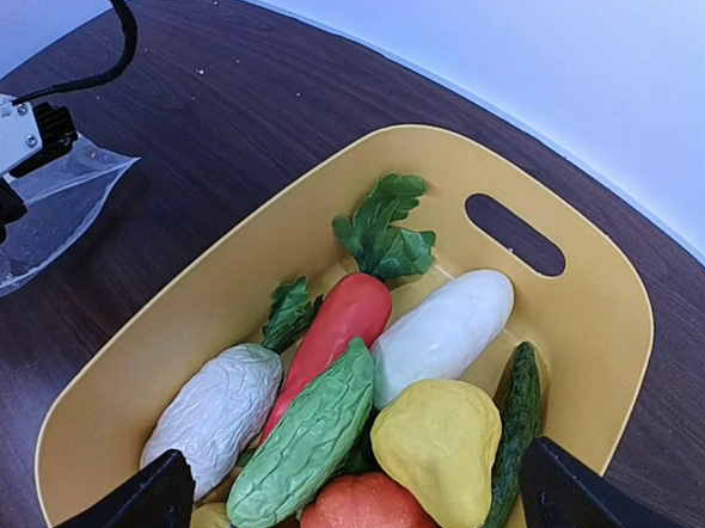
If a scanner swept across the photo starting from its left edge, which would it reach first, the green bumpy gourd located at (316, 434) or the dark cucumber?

the green bumpy gourd

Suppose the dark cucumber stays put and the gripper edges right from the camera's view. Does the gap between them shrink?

yes

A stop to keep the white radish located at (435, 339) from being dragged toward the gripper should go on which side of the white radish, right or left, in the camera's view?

left

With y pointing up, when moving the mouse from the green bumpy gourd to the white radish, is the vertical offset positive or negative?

positive

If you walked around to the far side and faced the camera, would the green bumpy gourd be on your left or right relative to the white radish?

right

